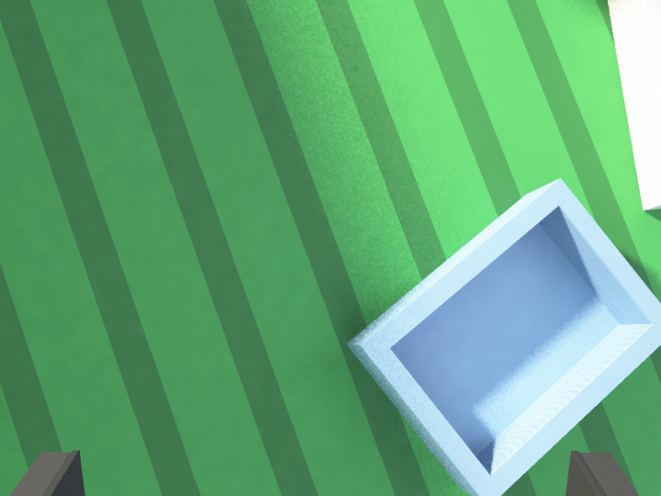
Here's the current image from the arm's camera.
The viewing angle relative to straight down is 11°.
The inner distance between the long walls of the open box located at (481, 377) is 2.1 inches.
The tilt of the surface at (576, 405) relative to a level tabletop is 0°.
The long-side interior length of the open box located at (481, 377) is 3.1 inches.
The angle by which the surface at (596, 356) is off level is 90°.
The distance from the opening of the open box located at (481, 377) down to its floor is 0.8 inches.
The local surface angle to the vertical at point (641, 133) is 0°.
